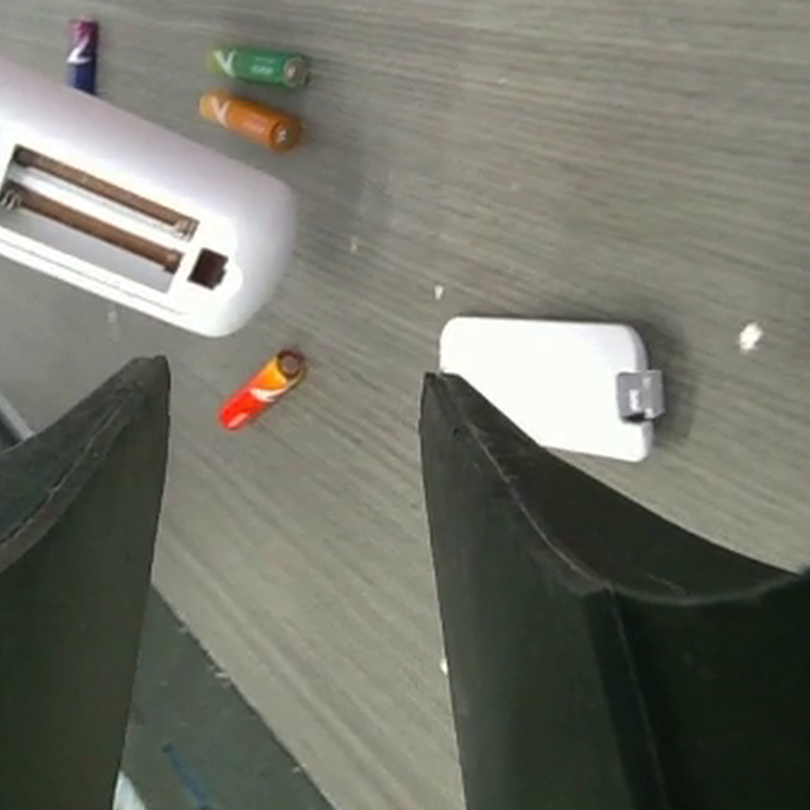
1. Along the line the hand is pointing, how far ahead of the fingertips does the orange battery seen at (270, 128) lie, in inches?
4.8 inches.
